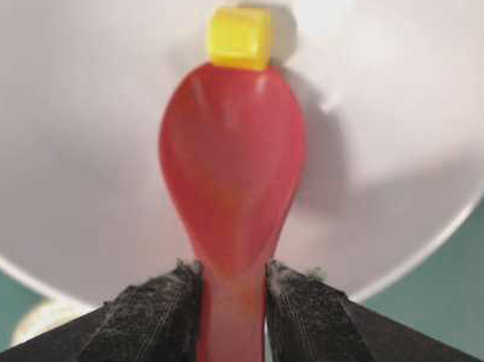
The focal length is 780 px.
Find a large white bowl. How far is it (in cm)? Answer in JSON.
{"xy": [14, 130], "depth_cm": 20.1}
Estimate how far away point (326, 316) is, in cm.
11.1
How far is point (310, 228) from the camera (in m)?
0.20
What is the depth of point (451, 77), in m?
0.18
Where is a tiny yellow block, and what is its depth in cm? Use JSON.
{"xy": [237, 38], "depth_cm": 19.8}
